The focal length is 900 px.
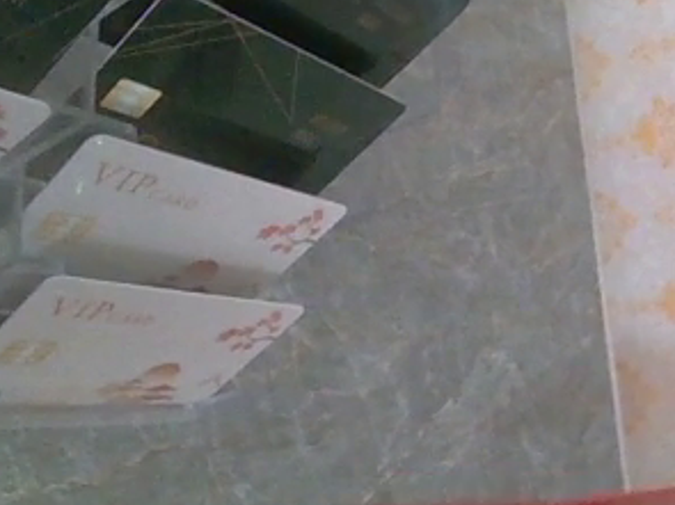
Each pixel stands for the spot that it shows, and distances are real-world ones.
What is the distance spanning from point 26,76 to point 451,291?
29.0cm

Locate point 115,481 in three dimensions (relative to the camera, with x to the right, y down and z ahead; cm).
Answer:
(-6.2, 6.5, 26.6)

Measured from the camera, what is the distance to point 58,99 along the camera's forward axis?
189mm

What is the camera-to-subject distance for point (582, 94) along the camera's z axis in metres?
0.76

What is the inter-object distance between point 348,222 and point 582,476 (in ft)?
0.85

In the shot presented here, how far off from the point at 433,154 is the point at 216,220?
9.38 inches

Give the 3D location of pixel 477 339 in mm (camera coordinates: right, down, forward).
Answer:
(71, 44, 454)

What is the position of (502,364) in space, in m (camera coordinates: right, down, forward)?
(0.088, 0.060, 0.474)

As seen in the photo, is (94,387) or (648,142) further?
(648,142)

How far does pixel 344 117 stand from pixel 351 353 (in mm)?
150

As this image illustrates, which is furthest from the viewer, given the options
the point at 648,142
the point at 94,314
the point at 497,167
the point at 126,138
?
the point at 648,142

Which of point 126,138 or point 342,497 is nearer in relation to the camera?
point 126,138

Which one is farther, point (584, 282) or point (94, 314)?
point (584, 282)

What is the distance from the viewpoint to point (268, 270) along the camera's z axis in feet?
0.85

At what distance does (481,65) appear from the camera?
20.32 inches

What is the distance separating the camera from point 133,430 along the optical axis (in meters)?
0.27

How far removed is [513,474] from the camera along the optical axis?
0.46 metres

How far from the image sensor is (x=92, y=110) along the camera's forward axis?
0.19 m

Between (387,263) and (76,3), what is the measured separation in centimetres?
24.2

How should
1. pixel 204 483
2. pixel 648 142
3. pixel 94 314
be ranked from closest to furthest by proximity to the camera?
pixel 94 314
pixel 204 483
pixel 648 142

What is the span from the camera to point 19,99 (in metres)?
0.17

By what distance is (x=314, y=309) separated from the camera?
352 millimetres
